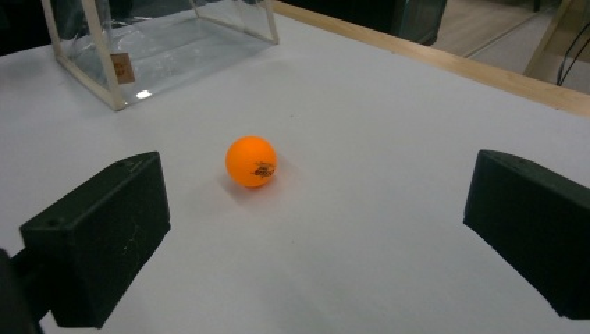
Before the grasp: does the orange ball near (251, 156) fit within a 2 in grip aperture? yes
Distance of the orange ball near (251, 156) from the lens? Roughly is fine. 23 cm
